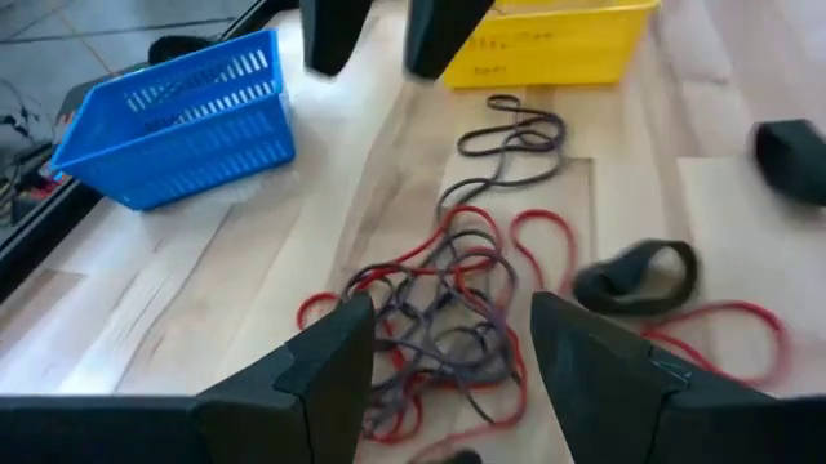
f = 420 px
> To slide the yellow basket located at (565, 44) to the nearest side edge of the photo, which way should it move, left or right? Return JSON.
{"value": "right"}
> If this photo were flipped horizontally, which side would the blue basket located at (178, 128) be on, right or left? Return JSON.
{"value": "right"}
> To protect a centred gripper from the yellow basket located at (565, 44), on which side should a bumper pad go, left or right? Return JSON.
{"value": "right"}
